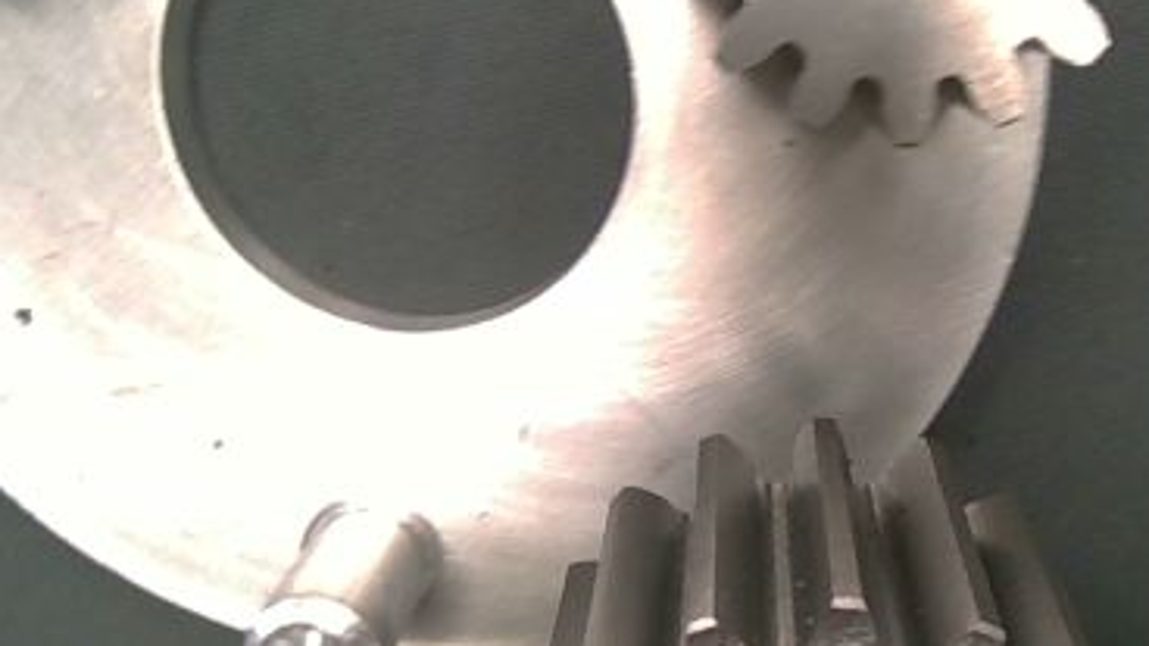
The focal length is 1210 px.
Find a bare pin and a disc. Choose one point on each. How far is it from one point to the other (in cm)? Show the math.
Bare pin: pixel (335, 616), depth ≈ 12.2 cm
Disc: pixel (39, 307), depth ≈ 13.4 cm
Offset in the image plane ≈ 5.0 cm
Depth offset = 13.4 - 12.2 = 1.2 cm
Total distance = sqrt(offset in the image plane^2 + depth offset^2) = sqrt(5.0^2 + 1.2^2) = 5.1 cm
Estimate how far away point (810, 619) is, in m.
0.076
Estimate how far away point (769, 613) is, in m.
0.080
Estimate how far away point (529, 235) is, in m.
0.136
